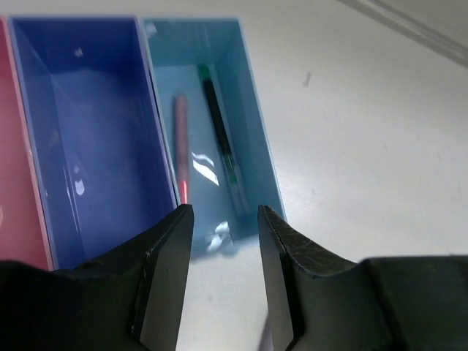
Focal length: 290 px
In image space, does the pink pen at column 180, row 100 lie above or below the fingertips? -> In the shot, the pink pen at column 180, row 100 is above the fingertips.
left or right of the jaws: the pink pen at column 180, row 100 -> Left, that's it.
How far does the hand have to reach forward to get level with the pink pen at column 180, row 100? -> Approx. 13.6 centimetres.
